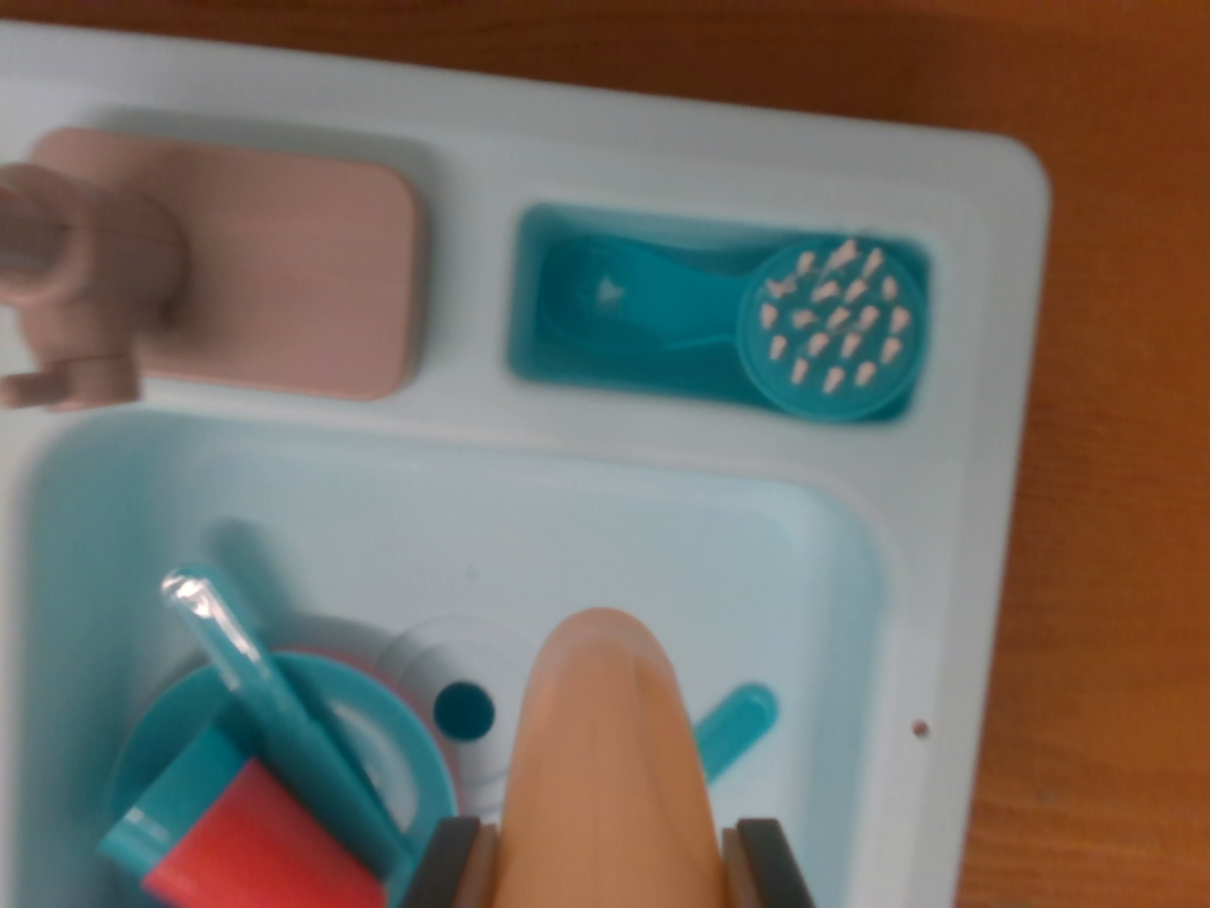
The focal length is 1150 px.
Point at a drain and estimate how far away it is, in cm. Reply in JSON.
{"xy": [464, 714], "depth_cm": 33.5}
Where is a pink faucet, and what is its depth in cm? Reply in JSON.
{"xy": [86, 256], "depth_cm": 20.3}
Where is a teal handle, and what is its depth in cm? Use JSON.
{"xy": [738, 725], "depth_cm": 32.6}
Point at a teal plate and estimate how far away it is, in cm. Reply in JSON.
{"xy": [388, 729], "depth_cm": 32.0}
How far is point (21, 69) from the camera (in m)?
0.251
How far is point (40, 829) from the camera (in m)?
0.293
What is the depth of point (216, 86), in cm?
25.0
